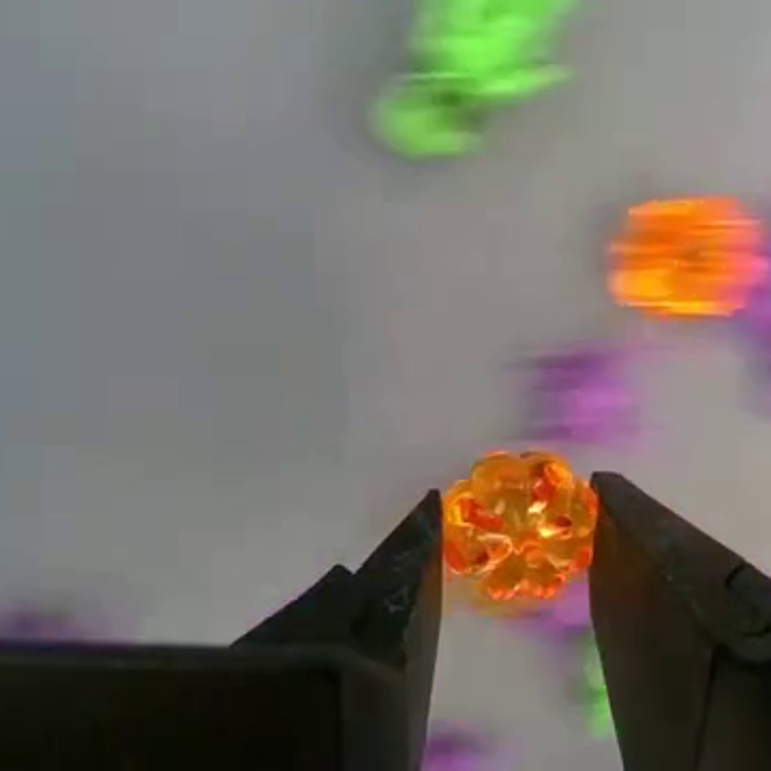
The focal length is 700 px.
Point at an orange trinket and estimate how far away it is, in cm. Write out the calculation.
Pixel: (686, 249)
Edges: (687, 200), (687, 315)
Apparent span = 315 - 200 = 115 px
True span: about 2.3 cm
Depth = focal length * true span / apparent span = 700 * 2.3 / 115 = 14.0 cm
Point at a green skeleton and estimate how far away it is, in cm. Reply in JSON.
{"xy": [482, 39], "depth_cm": 10.6}
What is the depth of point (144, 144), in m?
0.102
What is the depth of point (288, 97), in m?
0.107
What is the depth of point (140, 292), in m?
0.107
